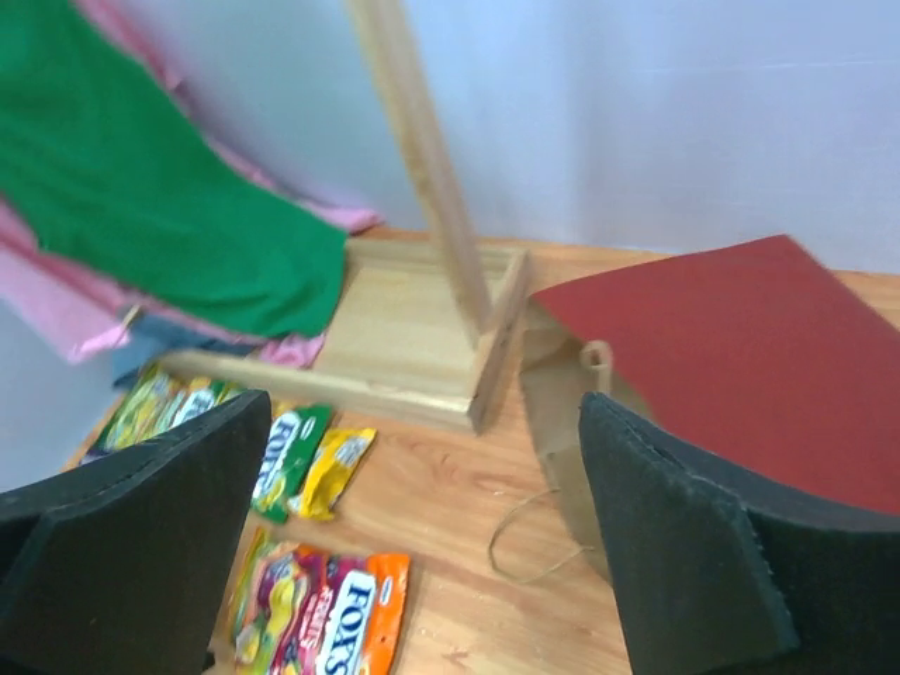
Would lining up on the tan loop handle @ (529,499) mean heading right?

yes

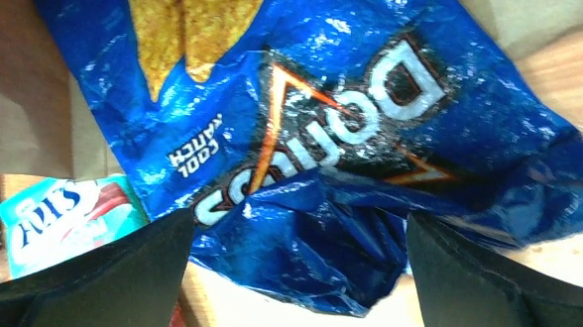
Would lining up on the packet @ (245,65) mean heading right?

no

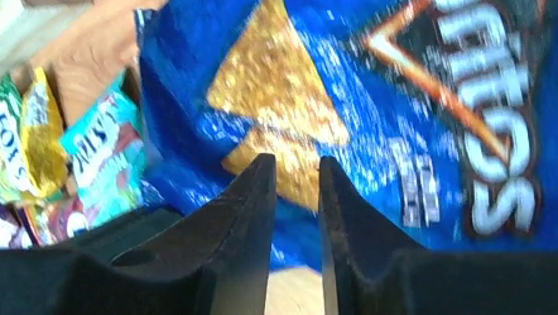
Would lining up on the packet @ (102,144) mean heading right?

no

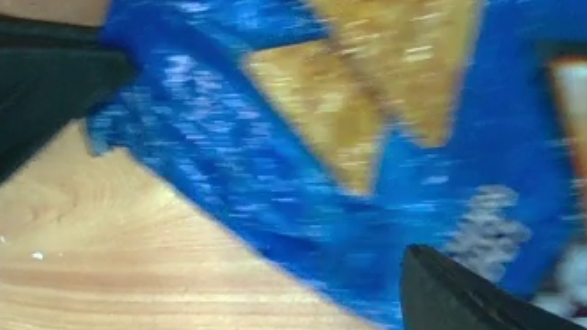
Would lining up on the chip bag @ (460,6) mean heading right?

yes

